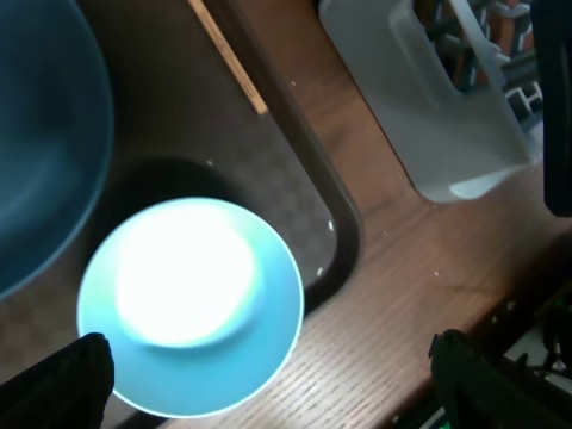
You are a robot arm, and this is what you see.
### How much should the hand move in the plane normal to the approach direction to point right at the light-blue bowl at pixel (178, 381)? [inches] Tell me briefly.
You'd move 2.1in to the left and 4.7in down.

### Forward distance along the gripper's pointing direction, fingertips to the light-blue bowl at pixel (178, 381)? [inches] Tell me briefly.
3.6in forward.

